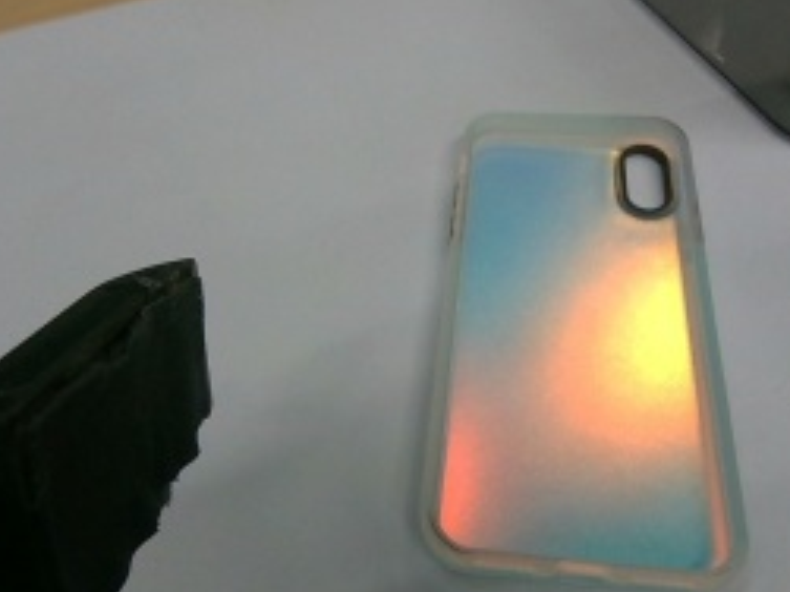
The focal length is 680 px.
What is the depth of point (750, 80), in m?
0.238
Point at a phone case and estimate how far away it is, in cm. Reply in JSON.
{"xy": [577, 366], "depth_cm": 18.6}
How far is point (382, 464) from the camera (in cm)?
17.1
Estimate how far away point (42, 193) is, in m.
0.226
